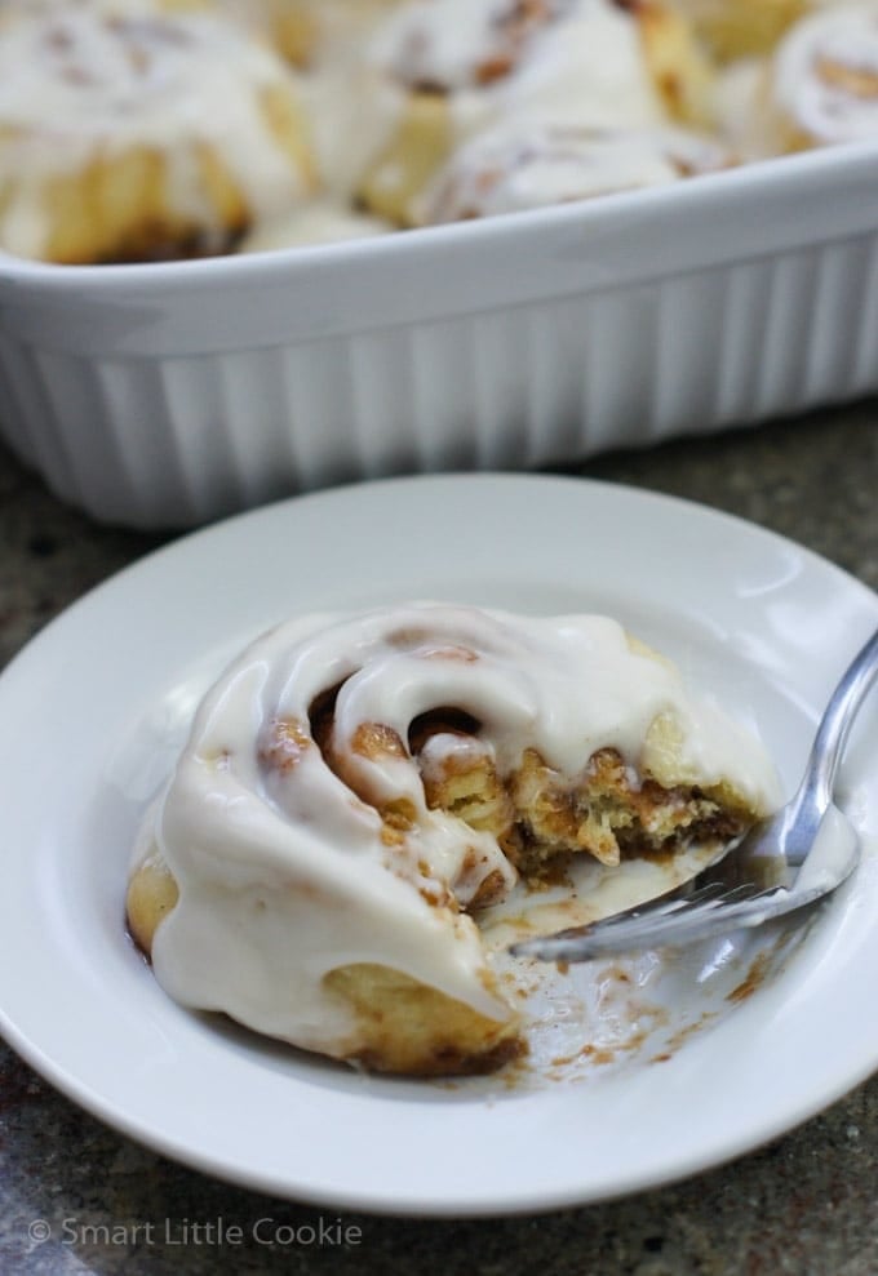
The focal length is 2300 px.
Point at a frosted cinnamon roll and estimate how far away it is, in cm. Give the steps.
Position in the image: (412, 816)
Endpoints: (138, 939), (706, 702)
Apparent span = sqrt((706 - 138)^2 + (939 - 702)^2) = 615 px
Physical span: about 9.5 cm
Distance = focal length * physical span / apparent span = 2300 * 9.5 / 615 = 35.5 cm
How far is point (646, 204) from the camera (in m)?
0.417
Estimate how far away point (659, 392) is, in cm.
46.3
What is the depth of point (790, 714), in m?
0.391
